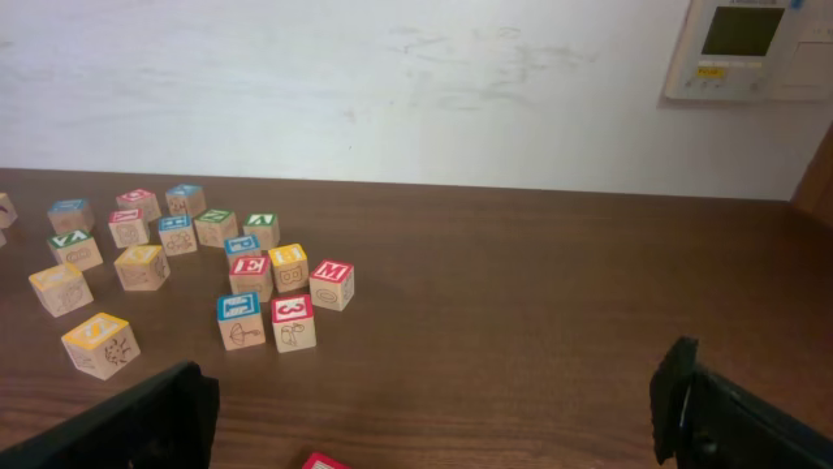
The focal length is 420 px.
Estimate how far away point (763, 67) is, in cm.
53.6
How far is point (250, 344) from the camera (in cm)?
33.4
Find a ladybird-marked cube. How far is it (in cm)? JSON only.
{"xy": [99, 344], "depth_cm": 29.1}
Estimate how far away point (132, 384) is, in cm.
29.6
